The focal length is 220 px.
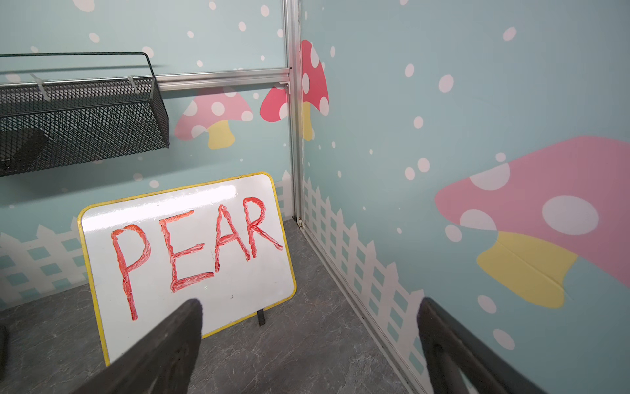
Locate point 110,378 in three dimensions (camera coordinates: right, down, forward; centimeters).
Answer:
(-5.0, 4.4, 5.5)

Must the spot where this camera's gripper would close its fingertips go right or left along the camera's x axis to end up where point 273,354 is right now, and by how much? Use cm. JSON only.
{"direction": "left", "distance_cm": 7.1}

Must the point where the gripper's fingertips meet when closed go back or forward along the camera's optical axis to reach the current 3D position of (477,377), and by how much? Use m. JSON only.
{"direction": "back", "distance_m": 0.031}

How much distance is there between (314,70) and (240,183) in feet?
1.015

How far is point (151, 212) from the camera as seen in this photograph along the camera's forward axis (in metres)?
0.424

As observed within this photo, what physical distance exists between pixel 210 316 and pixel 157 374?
1.480ft

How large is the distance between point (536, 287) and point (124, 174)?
0.774 meters

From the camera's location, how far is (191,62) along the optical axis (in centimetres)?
51.6

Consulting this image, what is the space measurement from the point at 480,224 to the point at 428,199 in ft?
0.228

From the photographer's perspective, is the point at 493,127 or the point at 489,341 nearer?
the point at 493,127

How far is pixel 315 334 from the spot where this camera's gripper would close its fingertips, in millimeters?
433

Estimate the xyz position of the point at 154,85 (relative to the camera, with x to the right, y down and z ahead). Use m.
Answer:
(-0.311, -0.197, 0.440)

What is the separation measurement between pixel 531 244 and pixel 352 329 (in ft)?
1.190

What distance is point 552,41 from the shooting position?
0.176 meters

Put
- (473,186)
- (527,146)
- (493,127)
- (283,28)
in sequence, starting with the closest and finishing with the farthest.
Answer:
(527,146) → (493,127) → (473,186) → (283,28)

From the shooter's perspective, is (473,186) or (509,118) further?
(473,186)

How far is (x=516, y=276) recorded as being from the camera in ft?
0.773

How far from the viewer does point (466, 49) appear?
0.233 metres

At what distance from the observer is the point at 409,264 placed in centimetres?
37.9

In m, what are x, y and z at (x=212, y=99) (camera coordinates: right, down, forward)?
(-0.252, -0.220, 0.572)

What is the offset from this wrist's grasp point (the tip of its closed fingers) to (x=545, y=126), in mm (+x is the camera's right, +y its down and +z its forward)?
(204, -102, 96)

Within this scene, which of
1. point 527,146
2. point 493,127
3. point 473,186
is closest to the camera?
point 527,146

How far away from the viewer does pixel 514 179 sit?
8.63 inches

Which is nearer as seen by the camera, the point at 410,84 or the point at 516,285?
the point at 516,285

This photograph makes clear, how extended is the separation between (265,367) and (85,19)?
70.4 cm

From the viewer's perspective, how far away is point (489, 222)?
0.817 ft

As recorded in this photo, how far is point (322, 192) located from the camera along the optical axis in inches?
25.14
